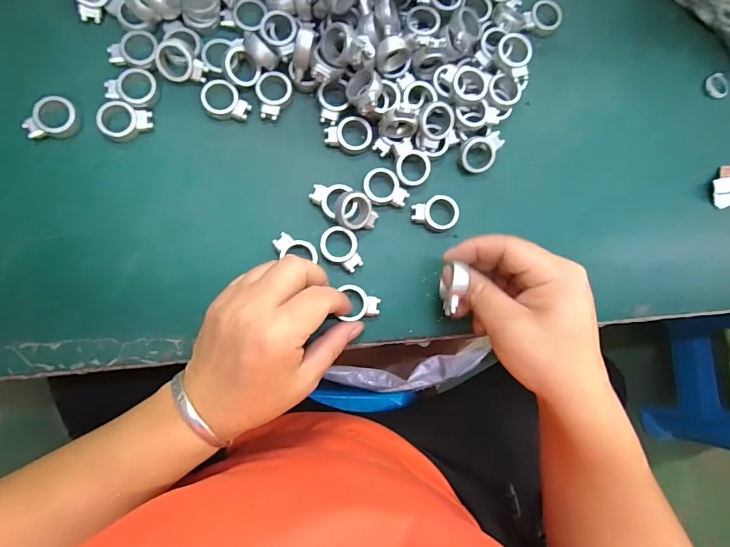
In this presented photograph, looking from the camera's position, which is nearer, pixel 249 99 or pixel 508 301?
pixel 508 301

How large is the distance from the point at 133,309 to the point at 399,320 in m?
0.184

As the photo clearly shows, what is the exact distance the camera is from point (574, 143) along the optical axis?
345 mm

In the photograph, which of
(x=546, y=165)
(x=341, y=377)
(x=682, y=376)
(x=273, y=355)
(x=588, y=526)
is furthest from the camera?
(x=682, y=376)

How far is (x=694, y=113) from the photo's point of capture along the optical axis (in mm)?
360

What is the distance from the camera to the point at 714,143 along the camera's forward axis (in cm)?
35.9

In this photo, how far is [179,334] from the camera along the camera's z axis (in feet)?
0.935

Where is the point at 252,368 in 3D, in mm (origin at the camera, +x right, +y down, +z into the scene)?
(-64, 54, 238)

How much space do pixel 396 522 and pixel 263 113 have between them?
0.277 metres

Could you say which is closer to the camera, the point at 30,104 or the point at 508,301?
the point at 508,301

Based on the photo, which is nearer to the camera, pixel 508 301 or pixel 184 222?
pixel 508 301

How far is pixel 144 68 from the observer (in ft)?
0.954

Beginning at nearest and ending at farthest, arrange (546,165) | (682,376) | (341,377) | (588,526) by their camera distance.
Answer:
1. (588,526)
2. (546,165)
3. (341,377)
4. (682,376)

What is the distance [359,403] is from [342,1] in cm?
45.0

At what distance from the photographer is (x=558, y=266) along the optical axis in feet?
0.788

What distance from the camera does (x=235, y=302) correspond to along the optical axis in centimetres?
24.9

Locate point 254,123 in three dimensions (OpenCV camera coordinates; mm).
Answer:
(-81, -110, 306)

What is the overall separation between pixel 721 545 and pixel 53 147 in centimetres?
188.8

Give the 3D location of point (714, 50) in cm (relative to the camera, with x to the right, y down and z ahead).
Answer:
(30.6, -19.6, 36.6)

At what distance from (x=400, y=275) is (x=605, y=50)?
26.3cm

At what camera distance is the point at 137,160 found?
29.5cm

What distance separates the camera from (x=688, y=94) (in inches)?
14.24

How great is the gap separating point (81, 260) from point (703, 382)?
3.785ft
